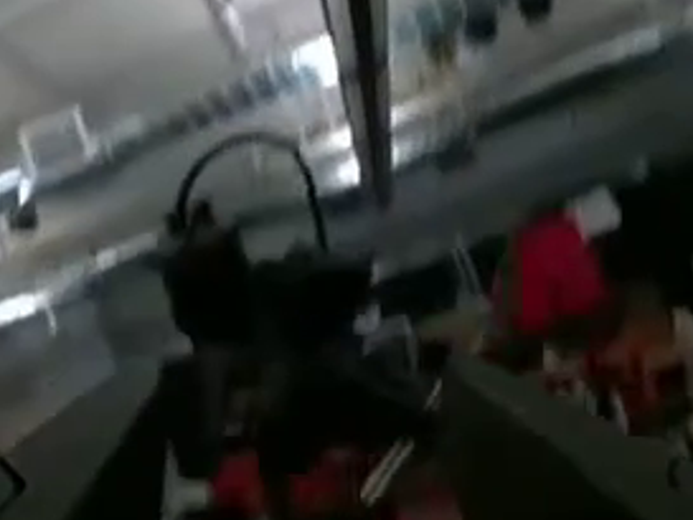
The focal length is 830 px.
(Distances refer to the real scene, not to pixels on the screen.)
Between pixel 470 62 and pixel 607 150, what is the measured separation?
2.988 feet

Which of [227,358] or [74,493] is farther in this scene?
[227,358]

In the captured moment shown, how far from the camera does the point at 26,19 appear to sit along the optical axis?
3.193 m

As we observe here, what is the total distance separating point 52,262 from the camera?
4874mm

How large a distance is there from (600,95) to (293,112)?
1.747 meters

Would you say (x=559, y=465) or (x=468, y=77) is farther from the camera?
(x=468, y=77)

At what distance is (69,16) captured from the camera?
3.293 metres

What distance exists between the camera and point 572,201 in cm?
471.1

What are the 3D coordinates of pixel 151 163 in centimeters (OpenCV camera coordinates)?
(-105.9, -51.8, 432.5)

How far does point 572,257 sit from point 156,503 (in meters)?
2.215

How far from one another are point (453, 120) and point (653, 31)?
1102 millimetres

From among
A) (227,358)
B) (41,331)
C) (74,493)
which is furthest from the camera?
(41,331)

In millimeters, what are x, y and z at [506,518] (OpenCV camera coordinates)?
(16, 27, 91)

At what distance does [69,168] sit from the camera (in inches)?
157.17

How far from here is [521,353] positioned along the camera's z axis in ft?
7.179

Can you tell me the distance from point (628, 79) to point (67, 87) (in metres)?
3.034

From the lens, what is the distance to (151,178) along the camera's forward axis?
448.4cm

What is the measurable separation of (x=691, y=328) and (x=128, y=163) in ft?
9.308

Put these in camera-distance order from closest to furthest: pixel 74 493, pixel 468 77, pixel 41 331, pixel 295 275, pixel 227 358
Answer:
pixel 74 493 < pixel 227 358 < pixel 295 275 < pixel 468 77 < pixel 41 331

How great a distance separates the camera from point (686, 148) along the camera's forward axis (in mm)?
4601

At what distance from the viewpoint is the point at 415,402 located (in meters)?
0.473

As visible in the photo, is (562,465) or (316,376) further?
(316,376)

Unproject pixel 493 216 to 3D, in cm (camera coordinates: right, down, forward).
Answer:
(80.3, -24.4, 481.1)
